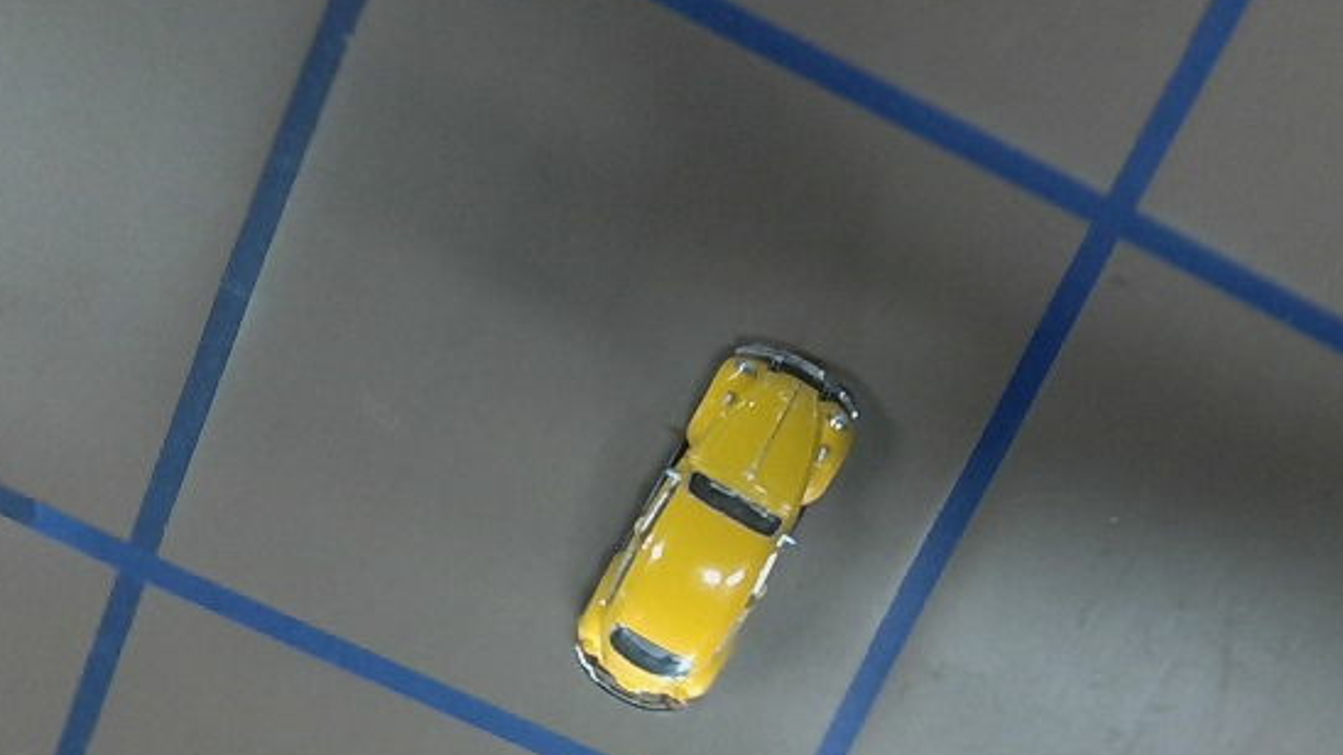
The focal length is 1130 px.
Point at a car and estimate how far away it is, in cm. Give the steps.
Location: (770, 432)
Edge pixels: (622, 697), (812, 360)
Apparent span = √((812 − 622)² + (697 − 360)²) = 387 px
Physical span ≈ 12.6 cm
Distance = focal length × physical span / apparent span = 1130 × 12.6 / 387 = 36.8 cm
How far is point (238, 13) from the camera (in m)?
0.342
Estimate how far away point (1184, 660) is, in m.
0.389
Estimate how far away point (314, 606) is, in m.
0.384
